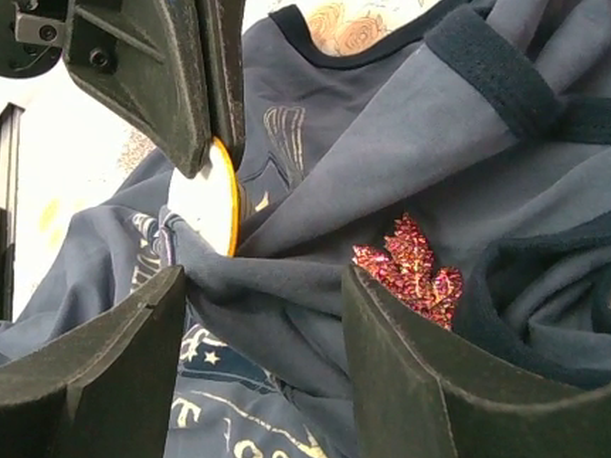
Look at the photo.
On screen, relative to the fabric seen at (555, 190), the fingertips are lower.
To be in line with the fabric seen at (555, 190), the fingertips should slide 9 cm right.
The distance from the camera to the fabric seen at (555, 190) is 17 cm.
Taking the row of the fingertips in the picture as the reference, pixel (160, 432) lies below it.
